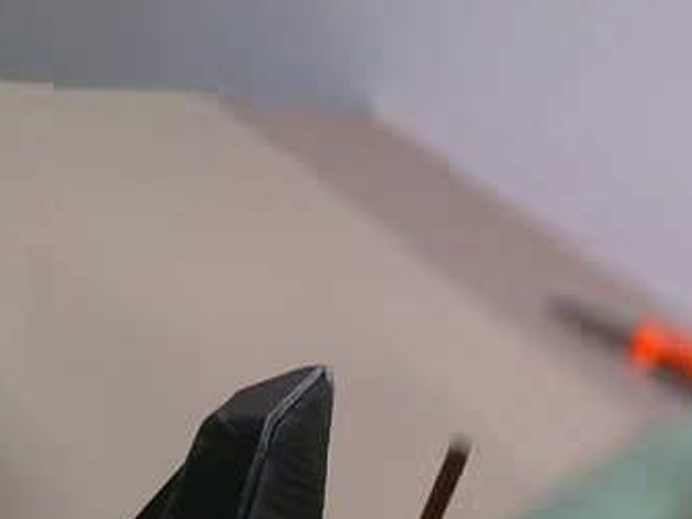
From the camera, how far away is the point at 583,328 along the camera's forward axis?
60.9 centimetres

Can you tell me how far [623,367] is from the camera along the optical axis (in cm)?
56.7

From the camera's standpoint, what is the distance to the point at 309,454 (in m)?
0.09

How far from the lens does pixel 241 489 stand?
0.226 ft

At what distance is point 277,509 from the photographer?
0.07 metres

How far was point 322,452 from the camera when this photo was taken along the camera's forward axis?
3.59 inches
